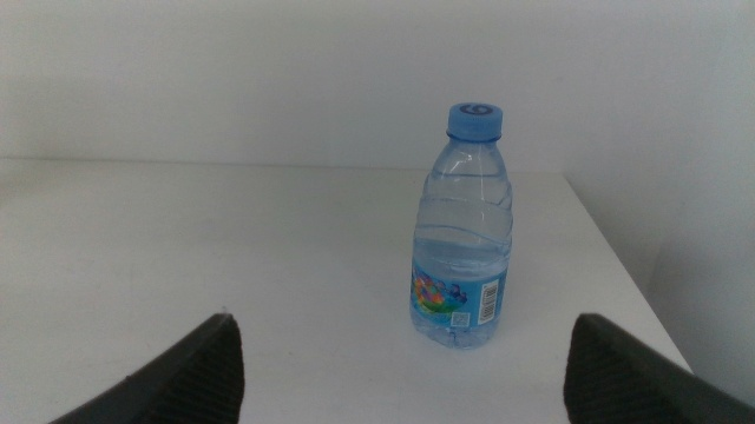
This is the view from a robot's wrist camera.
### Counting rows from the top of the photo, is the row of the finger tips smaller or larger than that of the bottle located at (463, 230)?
larger

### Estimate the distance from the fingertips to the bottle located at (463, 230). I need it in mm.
218

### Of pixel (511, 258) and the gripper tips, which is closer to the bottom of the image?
the gripper tips

